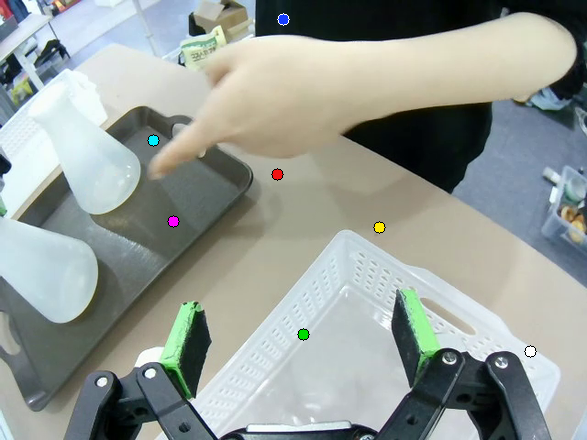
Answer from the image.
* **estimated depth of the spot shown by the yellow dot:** 36 cm
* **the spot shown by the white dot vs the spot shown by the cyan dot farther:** the spot shown by the cyan dot
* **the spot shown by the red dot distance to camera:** 42 cm
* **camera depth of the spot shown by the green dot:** 30 cm
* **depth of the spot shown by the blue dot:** 37 cm
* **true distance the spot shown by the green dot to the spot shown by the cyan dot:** 37 cm
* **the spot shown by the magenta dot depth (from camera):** 39 cm
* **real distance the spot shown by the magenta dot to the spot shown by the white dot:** 40 cm
